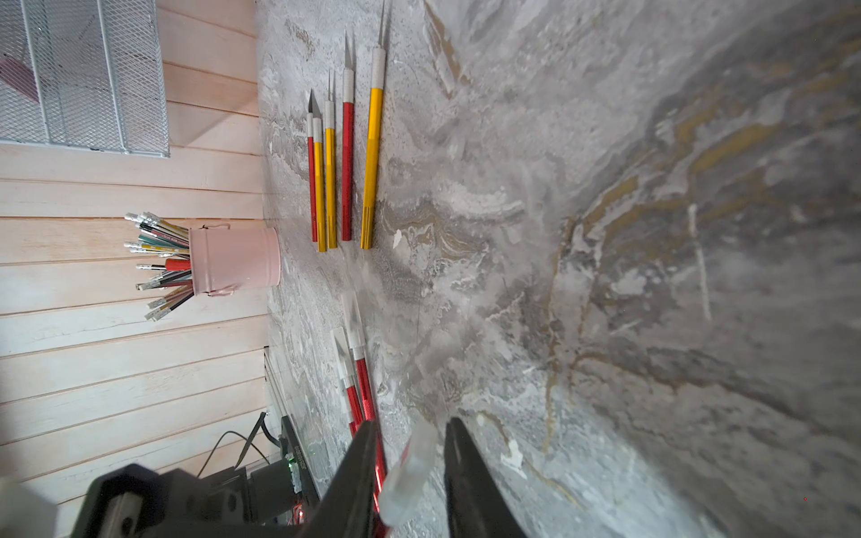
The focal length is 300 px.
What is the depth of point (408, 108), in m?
0.168
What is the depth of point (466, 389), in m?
0.149
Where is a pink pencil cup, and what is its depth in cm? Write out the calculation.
Location: (235, 260)
Endpoints: (233, 228), (237, 289)
Apparent size = sqrt((237 - 233)^2 + (289 - 228)^2) = 61 px
Physical size ≈ 8.7 cm
Distance = focal length * physical size / apparent size = 300 * 8.7 / 61 = 42.8 cm
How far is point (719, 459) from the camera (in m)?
0.074
